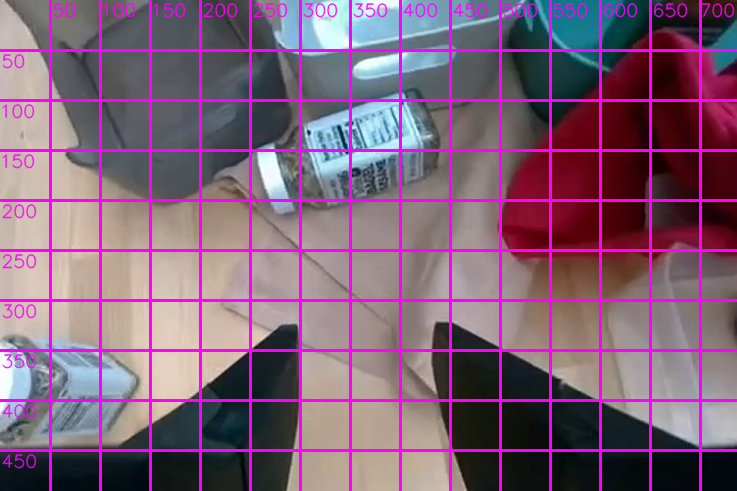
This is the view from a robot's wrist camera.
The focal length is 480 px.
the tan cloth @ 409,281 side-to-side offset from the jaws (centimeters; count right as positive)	4
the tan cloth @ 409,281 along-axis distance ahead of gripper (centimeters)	18
